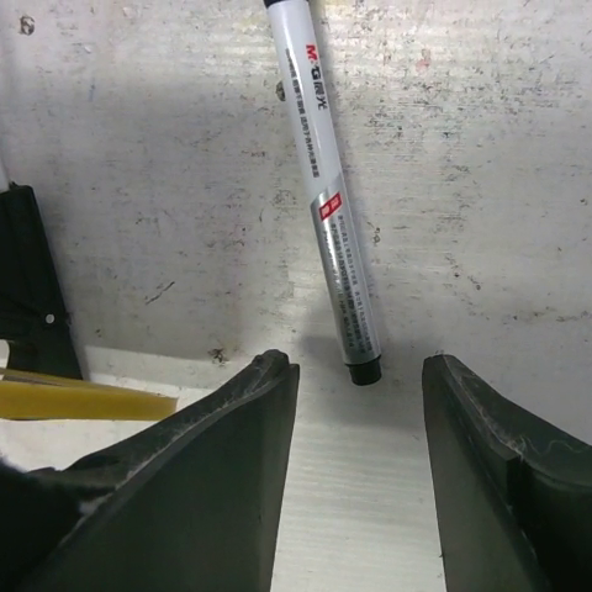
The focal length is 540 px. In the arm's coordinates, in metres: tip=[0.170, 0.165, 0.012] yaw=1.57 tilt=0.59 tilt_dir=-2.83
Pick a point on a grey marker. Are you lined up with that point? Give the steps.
Grey marker: at (334, 210)
Where the gripper would land: (358, 358)
Offset right in the picture ≈ -0.007 m
Offset up in the picture ≈ 0.042 m
Picture right, in the arm's axes = (cos(yaw), sin(yaw)) = (cos(1.57), sin(1.57)) = (0.001, 1.000)
Picture up, in the arm's axes = (-sin(yaw), cos(yaw)) = (-1.000, 0.001)
Move = offset right × picture right + offset up × picture up = -0.007 × (0.001, 1.000) + 0.042 × (-1.000, 0.001) = (-0.042, -0.007) m
Target = tip + move = (0.170, 0.165) + (-0.042, -0.007) = (0.128, 0.158) m
Distance to move = √((-0.042)² + (-0.007)²) = 0.043 m
Lined up (within 0.02 m)? 0.043 ≥ 0.02, so no
